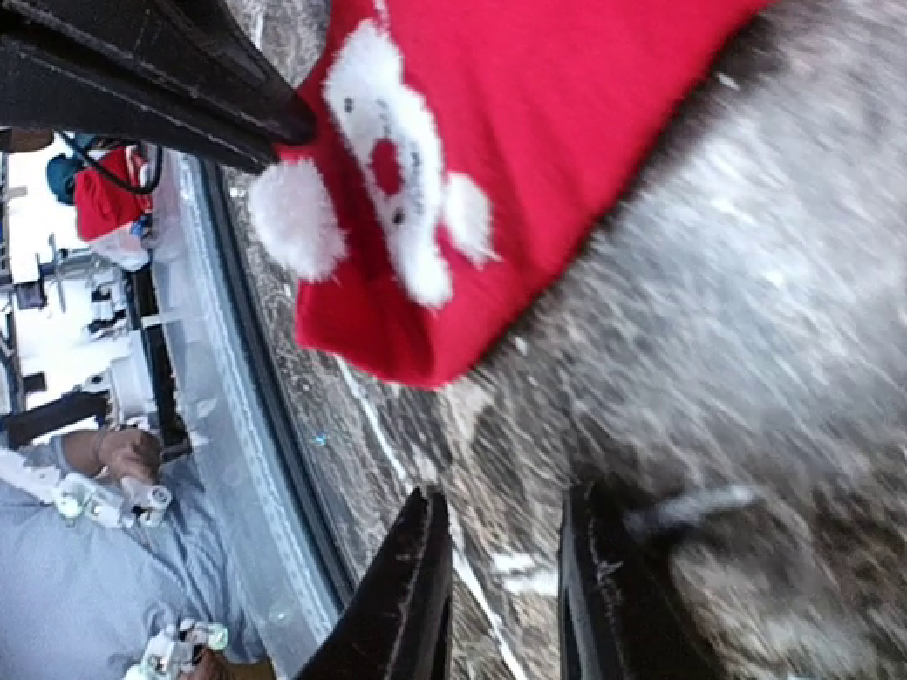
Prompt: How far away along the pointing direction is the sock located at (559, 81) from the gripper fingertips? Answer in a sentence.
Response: To be level with the sock located at (559, 81), the gripper must still advance 1.0in.

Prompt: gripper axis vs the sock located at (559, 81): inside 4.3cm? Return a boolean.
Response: False

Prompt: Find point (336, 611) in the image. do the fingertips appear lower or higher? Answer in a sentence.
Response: In the image, the fingertips appear higher than point (336, 611).

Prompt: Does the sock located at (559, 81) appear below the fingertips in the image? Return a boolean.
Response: False.

